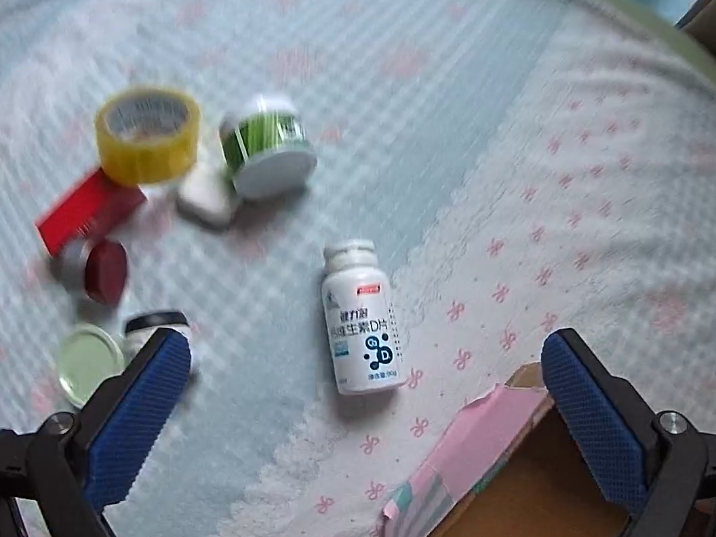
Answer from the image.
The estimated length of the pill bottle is 10.7 cm.
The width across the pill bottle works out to 4.8 cm.
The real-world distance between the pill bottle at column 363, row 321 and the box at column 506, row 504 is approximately 18.7 cm.
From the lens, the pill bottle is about 26.8 cm away.
